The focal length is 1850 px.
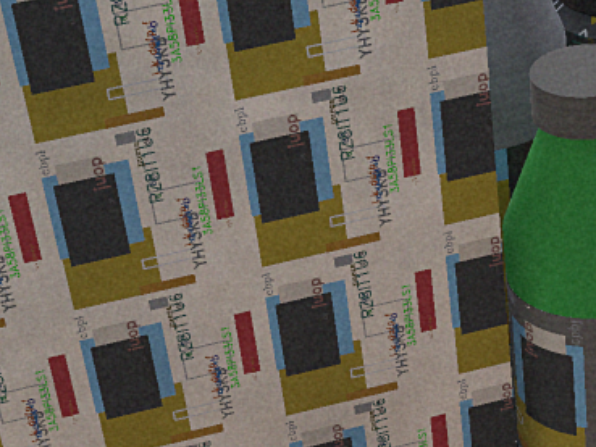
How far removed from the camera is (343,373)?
0.518 metres

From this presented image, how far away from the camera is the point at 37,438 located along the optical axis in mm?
506

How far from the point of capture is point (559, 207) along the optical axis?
50.4cm

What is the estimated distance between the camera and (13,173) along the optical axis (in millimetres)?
464
